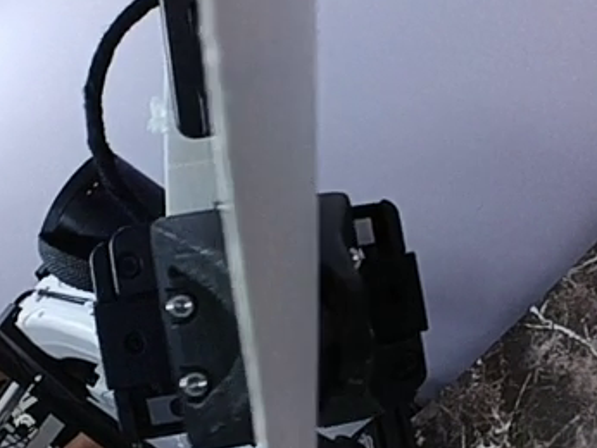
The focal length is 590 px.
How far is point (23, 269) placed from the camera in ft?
2.140

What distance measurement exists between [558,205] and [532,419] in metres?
0.253

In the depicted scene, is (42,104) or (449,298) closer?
(42,104)

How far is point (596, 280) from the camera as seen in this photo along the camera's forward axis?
548mm

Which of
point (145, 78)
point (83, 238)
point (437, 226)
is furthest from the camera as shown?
point (437, 226)

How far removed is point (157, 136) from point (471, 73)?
335 mm

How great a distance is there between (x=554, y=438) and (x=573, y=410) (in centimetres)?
2.9

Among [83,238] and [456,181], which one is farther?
[456,181]

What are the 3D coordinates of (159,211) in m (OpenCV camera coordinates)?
(-0.061, -0.006, 0.255)

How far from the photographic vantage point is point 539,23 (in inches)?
22.58

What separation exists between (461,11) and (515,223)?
239 mm

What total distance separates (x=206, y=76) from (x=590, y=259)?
0.532 m

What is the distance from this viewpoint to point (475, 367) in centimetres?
62.2

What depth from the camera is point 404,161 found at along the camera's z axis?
61.4 cm

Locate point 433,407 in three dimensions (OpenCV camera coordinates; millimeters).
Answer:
(153, 206, 632)

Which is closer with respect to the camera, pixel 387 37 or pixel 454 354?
pixel 387 37

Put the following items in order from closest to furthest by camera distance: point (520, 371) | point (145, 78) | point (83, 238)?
1. point (83, 238)
2. point (520, 371)
3. point (145, 78)

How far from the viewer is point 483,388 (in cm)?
58.2

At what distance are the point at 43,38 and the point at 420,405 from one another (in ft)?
1.985

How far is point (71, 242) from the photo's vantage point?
248mm

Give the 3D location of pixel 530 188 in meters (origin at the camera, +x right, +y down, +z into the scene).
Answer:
(0.256, -0.041, 0.619)

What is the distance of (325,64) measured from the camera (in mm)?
587

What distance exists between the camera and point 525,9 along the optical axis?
57.0 cm
